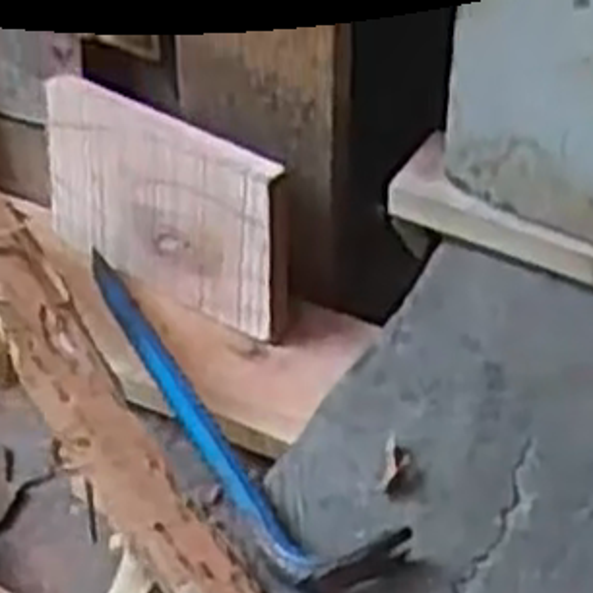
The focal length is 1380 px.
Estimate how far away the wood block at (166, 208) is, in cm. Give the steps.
Opposite edges: (49, 79), (276, 338)
Physical span ≈ 21.3 cm
Apparent span = √((276 - 49)² + (338 - 79)²) = 344 px
Distance from the camera = focal length · physical span / apparent span = 1380 · 21.3 / 344 = 85.4 cm
